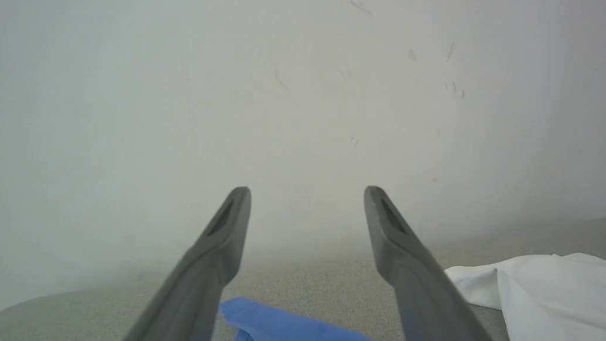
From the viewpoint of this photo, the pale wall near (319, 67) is 41.6 centimeters away.
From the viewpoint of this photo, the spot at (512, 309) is 25.4 centimeters away.
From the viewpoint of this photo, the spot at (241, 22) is 38.2 centimeters away.
